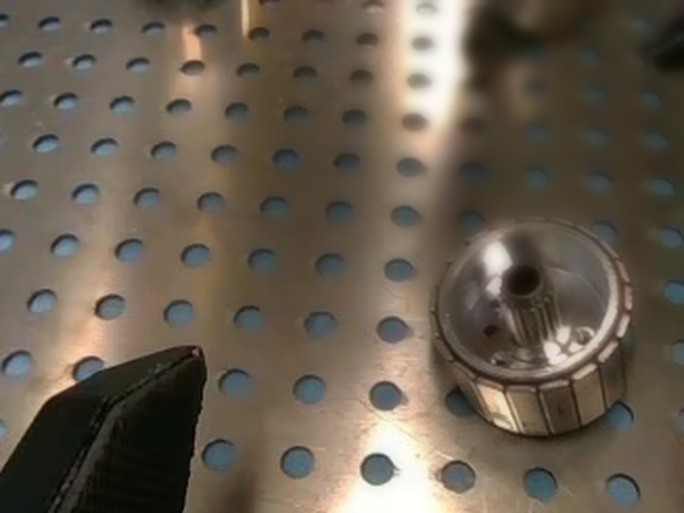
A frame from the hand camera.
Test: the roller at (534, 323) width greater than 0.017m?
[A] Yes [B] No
A
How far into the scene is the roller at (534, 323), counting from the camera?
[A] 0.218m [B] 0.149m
B
